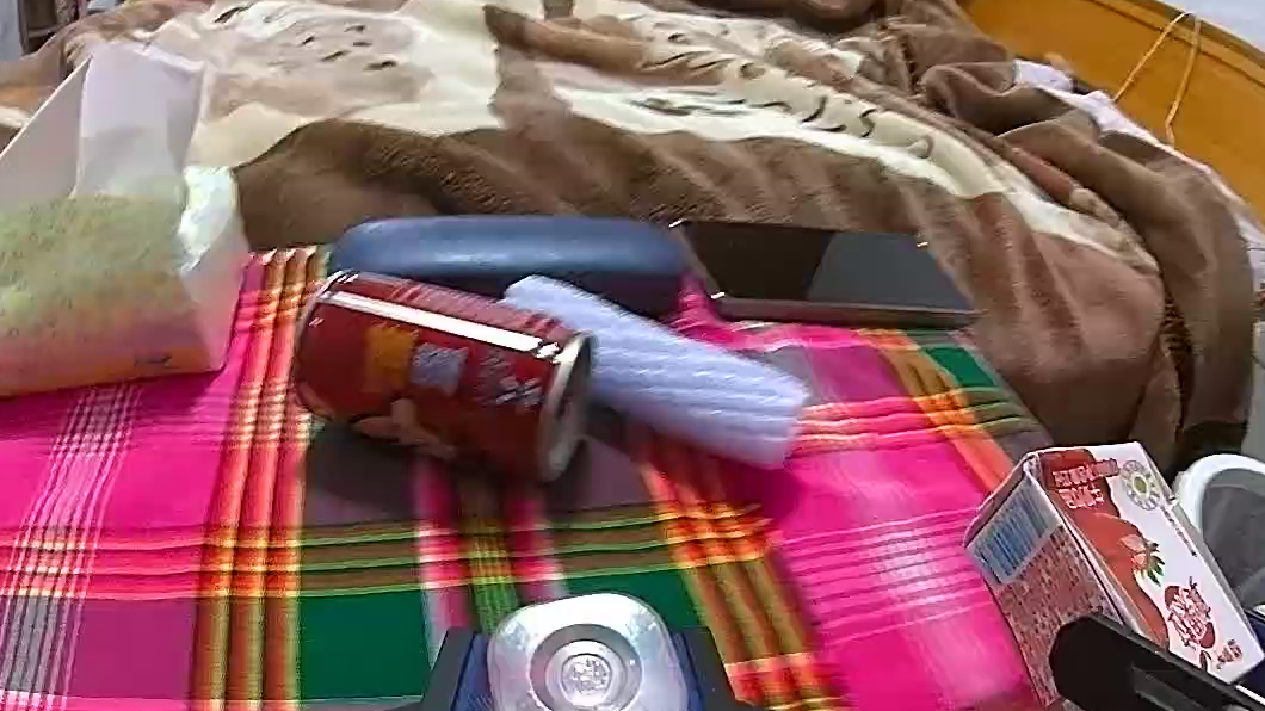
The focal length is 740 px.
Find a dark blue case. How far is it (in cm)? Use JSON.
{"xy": [501, 253], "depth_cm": 28.0}
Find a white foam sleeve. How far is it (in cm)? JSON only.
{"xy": [662, 379], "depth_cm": 23.4}
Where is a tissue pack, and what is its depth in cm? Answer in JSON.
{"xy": [84, 272], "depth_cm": 21.3}
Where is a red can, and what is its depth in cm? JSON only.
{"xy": [443, 379], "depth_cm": 20.0}
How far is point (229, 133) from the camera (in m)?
0.536
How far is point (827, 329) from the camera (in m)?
0.312
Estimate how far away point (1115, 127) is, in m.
0.743
